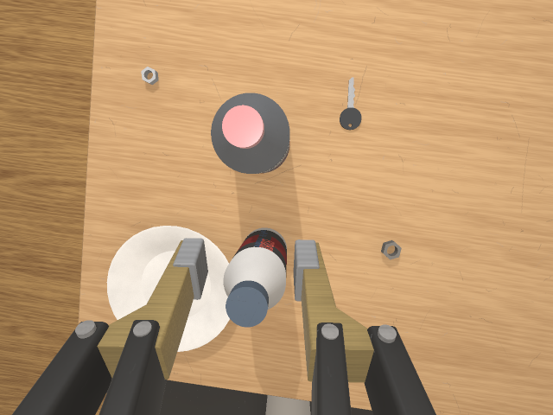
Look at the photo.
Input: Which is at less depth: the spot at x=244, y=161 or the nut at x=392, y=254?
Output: The spot at x=244, y=161
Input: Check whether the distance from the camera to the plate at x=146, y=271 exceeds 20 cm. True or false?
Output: True
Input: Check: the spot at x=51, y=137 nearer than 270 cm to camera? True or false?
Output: True
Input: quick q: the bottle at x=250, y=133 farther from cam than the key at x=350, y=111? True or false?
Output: False
